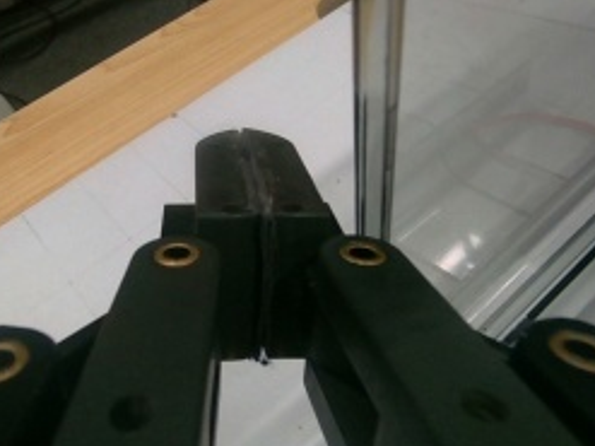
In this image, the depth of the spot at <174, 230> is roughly 0.095 m.
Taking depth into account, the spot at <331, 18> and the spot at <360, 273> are 0.257 m apart.
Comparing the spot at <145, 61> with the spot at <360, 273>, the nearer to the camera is the spot at <360, 273>.
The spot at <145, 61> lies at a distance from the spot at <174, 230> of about 0.258 m.
